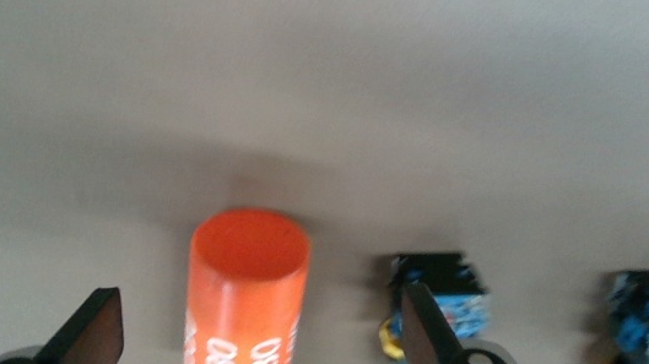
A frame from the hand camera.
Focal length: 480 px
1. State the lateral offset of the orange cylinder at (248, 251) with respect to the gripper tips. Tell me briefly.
0.3 inches to the left, roughly.
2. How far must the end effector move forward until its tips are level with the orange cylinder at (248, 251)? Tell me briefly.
Roughly 0.6 inches ahead of the tips.
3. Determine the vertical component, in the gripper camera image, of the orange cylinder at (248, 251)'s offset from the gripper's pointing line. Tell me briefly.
Just 0.4 inches up.
